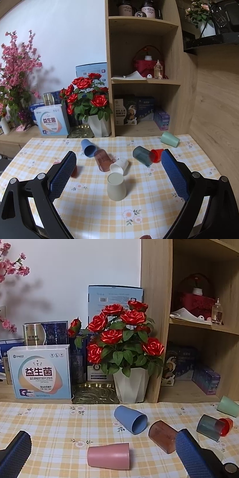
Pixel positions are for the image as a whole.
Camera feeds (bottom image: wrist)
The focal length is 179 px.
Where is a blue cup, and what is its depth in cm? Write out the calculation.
Pixel: (130, 419)
Opposite edges: (124, 428), (136, 410)
Size in the image = √((136 − 124)² + (428 − 410)²) = 22 px
True size ≈ 7.0 cm
Distance from the camera = focal length × true size ÷ size in the image = 179 × 7.0 ÷ 22 = 57.0 cm
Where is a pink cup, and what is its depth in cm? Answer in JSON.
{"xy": [108, 456], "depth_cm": 41.2}
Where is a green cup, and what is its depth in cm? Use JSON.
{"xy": [229, 406], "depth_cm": 62.9}
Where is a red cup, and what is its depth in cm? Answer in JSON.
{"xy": [227, 427], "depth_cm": 50.6}
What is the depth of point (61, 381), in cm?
77.2
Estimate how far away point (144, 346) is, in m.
0.573
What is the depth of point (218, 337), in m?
0.814
